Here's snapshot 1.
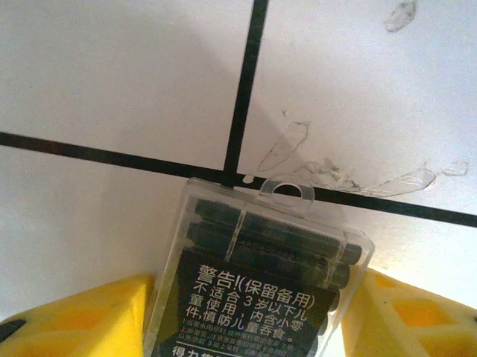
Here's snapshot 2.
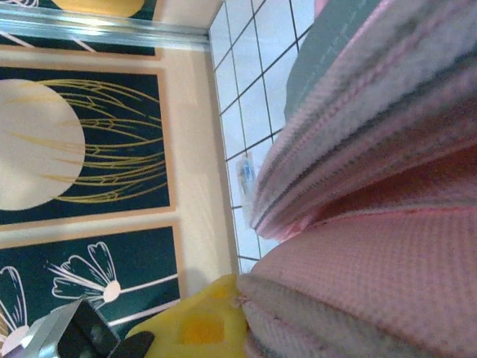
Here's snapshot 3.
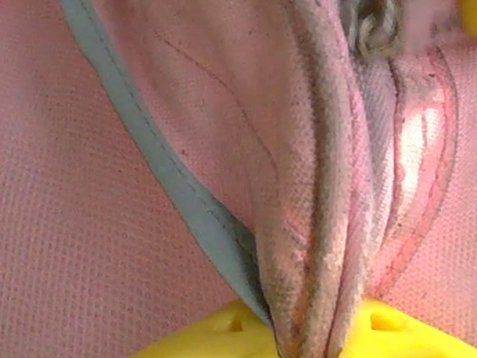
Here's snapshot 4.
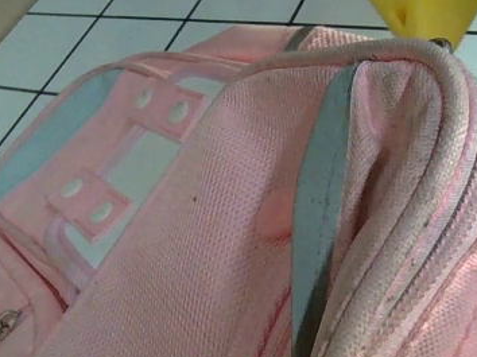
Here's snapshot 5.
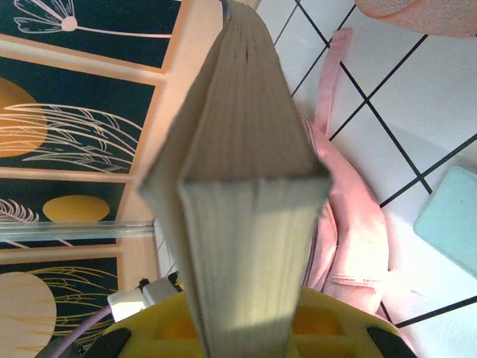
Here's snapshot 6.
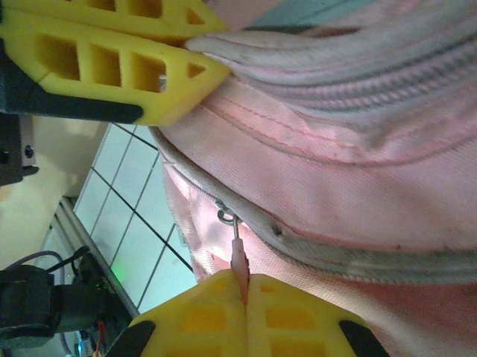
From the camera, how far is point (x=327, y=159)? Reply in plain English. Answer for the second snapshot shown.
Depth: 8.1 centimeters.
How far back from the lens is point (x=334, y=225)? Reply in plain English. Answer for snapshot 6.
Point (x=334, y=225) sits about 7.9 centimeters away.
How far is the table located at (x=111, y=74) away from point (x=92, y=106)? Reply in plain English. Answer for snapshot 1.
Somewhere around 1.0 centimeters.
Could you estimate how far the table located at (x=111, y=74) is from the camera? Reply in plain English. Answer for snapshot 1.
The table located at (x=111, y=74) sits about 7.9 centimeters away.
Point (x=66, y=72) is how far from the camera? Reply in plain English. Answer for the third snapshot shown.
Roughly 14.1 centimeters.
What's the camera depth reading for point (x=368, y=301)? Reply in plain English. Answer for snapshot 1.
The camera is 7.3 centimeters from point (x=368, y=301).
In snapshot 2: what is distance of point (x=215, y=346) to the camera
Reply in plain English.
Depth: 6.2 centimeters.
